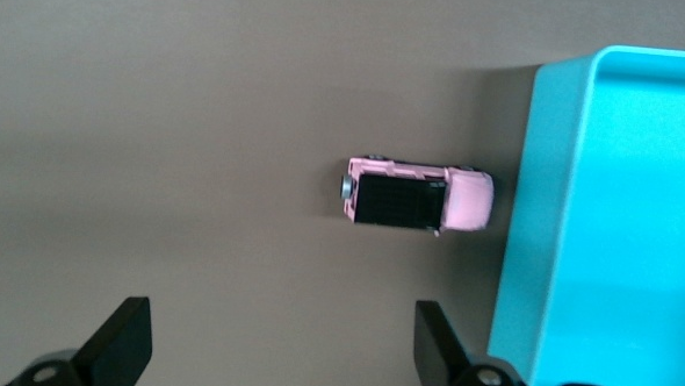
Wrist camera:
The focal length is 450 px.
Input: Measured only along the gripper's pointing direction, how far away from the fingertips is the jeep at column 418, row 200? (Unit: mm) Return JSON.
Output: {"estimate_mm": 196}
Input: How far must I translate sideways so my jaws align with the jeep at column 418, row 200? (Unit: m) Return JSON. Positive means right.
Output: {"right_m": 0.094}
